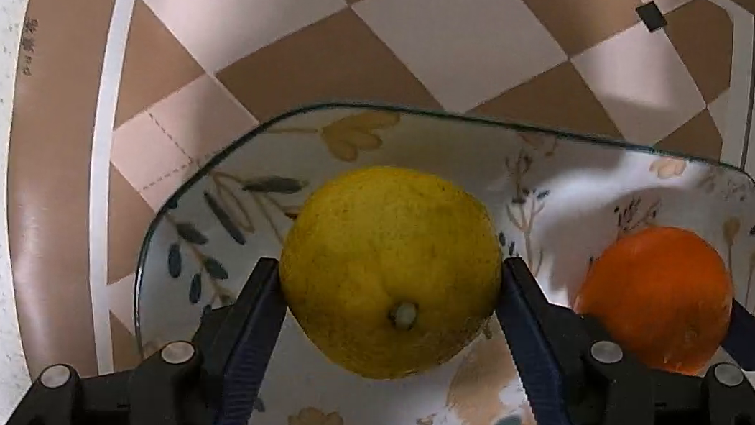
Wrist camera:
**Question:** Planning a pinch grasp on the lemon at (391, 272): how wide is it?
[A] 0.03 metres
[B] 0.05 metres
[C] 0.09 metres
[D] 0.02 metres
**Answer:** B

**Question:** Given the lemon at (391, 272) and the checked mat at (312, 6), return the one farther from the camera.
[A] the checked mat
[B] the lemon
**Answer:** A

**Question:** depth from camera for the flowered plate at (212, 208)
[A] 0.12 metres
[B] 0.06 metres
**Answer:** A

